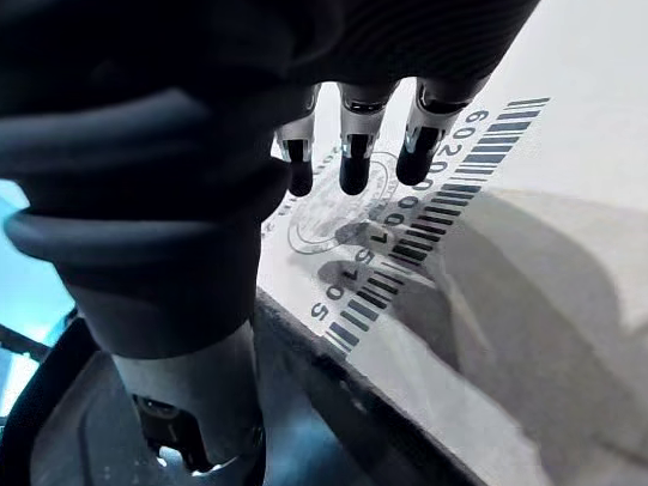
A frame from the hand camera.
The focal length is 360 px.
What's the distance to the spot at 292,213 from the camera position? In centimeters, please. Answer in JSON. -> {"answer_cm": 18.2}
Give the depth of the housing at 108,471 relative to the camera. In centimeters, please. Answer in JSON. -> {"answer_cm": 13.8}
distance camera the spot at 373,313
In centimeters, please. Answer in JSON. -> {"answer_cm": 11.1}
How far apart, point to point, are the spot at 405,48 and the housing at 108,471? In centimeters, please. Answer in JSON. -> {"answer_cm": 17.8}
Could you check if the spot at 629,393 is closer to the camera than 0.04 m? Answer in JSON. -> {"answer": false}
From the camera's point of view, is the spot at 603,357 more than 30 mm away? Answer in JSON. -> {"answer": true}
